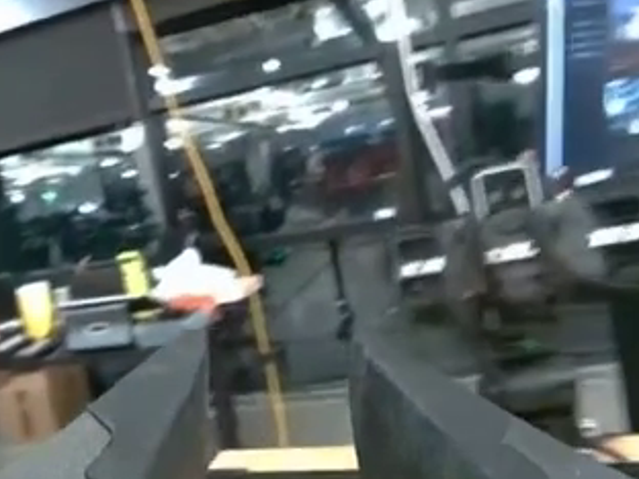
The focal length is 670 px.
Of point column 599, row 447 and point column 279, row 97, the more distant from the viewpoint is point column 279, row 97.
